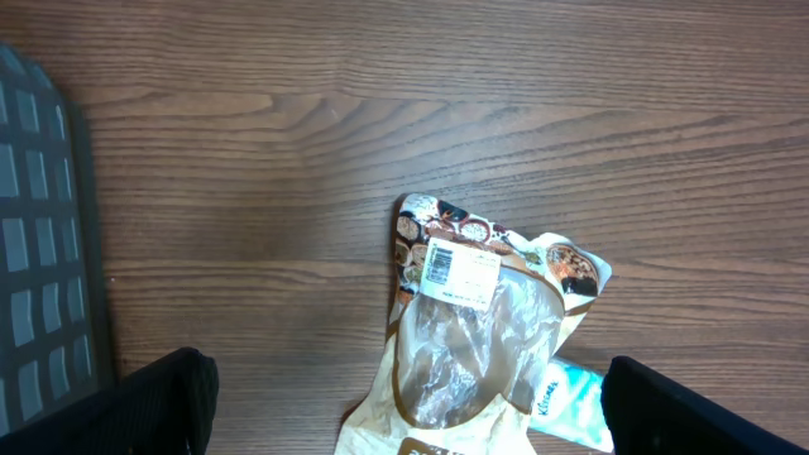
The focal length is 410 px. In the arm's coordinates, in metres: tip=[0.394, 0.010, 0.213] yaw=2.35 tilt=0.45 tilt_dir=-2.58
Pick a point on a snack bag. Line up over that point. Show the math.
Snack bag: at (498, 291)
Spot straight below the gripper: (376, 269)
Error right in the picture ≈ 0.079 m
Error up in the picture ≈ -0.009 m
Picture right, in the arm's axes = (cos(yaw), sin(yaw)) = (cos(2.35), sin(2.35)) = (-0.703, 0.711)
Picture up, in the arm's axes = (-sin(yaw), cos(yaw)) = (-0.711, -0.703)
Move = error right × picture right + error up × picture up = 0.079 × (-0.703, 0.711) + (-0.009) × (-0.711, -0.703) = (-0.049, 0.062) m
Goal = tip + move = (0.394, 0.010) + (-0.049, 0.062) = (0.345, 0.072) m
Length of the move = √((-0.049)² + 0.062²) = 0.079 m
Already lined up (within 0.02 m)? 0.079 ≥ 0.02, so no
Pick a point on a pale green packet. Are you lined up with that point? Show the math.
Pale green packet: at (569, 415)
Spot straight below the gripper: (376, 269)
Error right in the picture ≈ 0.143 m
Error up in the picture ≈ -0.107 m
Picture right, in the arm's axes = (cos(yaw), sin(yaw)) = (cos(2.35), sin(2.35)) = (-0.703, 0.711)
Picture up, in the arm's axes = (-sin(yaw), cos(yaw)) = (-0.711, -0.703)
Move = error right × picture right + error up × picture up = 0.143 × (-0.703, 0.711) + (-0.107) × (-0.711, -0.703) = (-0.024, 0.177) m
Goal = tip + move = (0.394, 0.010) + (-0.024, 0.177) = (0.370, 0.187) m
Length of the move = √((-0.024)² + 0.177²) = 0.179 m
Lined up (within 0.02 m)? 0.179 ≥ 0.02, so no
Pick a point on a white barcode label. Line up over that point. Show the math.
White barcode label: at (462, 267)
Spot straight below the gripper: (376, 269)
Error right in the picture ≈ 0.054 m
Error up in the picture ≈ 0.007 m
Picture right, in the arm's axes = (cos(yaw), sin(yaw)) = (cos(2.35), sin(2.35)) = (-0.703, 0.711)
Picture up, in the arm's axes = (-sin(yaw), cos(yaw)) = (-0.711, -0.703)
Move = error right × picture right + error up × picture up = 0.054 × (-0.703, 0.711) + 0.007 × (-0.711, -0.703) = (-0.043, 0.033) m
Goal = tip + move = (0.394, 0.010) + (-0.043, 0.033) = (0.351, 0.043) m
Length of the move = √((-0.043)² + 0.033²) = 0.054 m
Already lined up (within 0.02 m)? 0.054 ≥ 0.02, so no
